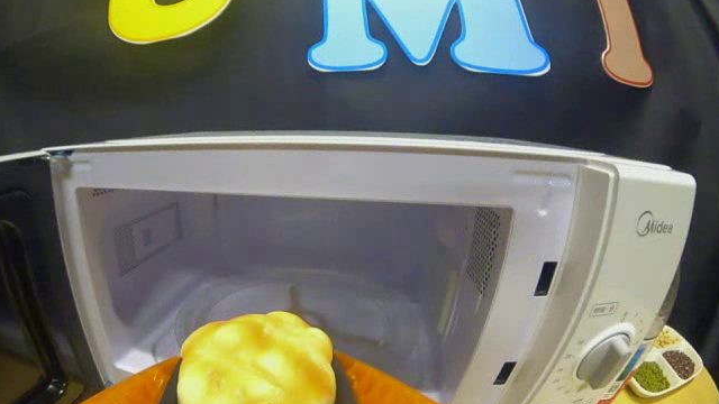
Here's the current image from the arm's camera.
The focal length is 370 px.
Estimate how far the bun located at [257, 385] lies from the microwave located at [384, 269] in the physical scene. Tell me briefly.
Around 36.8 centimetres.
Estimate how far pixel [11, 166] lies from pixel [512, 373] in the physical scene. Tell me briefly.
Around 32.7 centimetres.
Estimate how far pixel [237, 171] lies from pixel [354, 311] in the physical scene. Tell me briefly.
Around 26.0 centimetres.
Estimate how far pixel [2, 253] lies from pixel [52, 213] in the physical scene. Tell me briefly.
Around 4.6 centimetres.
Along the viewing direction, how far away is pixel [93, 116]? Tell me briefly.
Roughly 51.8 centimetres.
